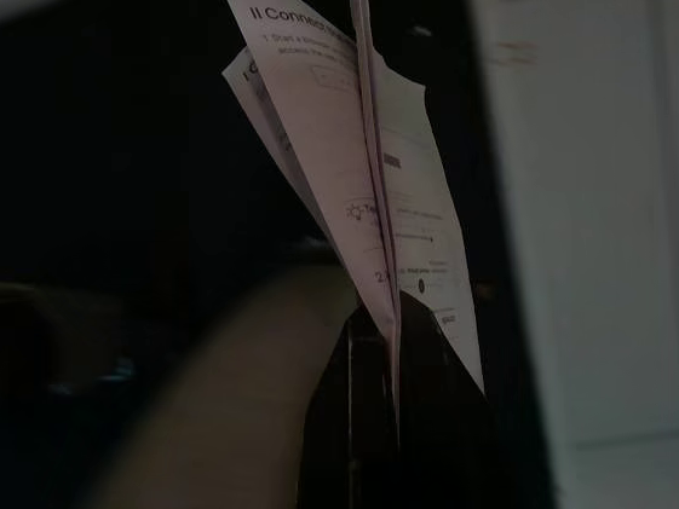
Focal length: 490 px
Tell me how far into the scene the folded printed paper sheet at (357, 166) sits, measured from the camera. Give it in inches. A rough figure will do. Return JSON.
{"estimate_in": 4}
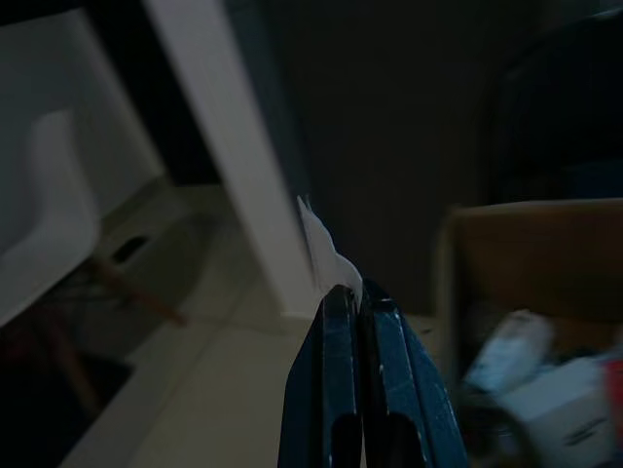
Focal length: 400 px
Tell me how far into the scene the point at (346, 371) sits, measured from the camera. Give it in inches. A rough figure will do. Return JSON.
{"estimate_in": 3}
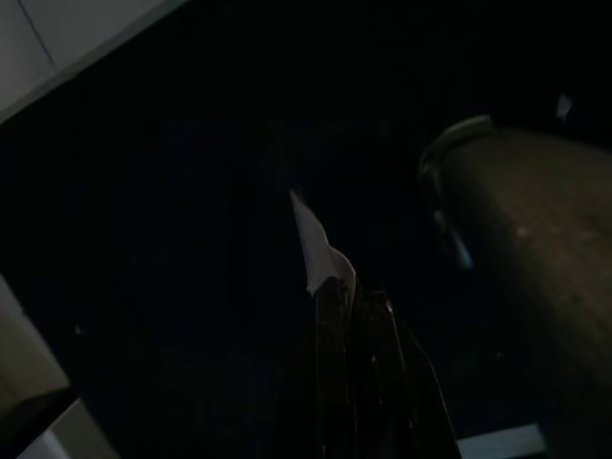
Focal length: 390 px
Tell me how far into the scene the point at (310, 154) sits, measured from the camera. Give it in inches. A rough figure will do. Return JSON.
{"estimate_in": 24}
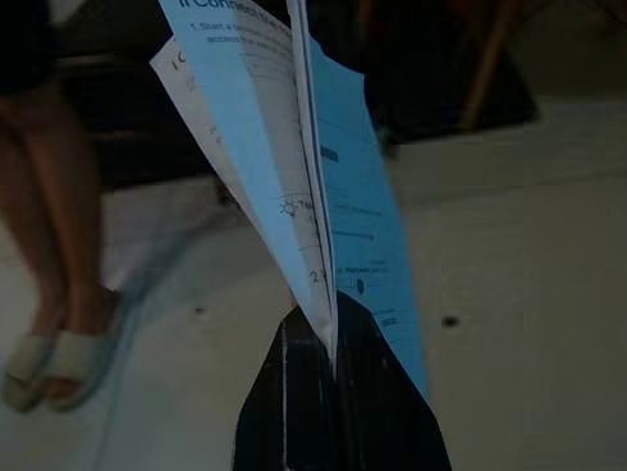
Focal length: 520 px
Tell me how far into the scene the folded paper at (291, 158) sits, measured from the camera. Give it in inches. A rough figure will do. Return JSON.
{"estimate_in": 4}
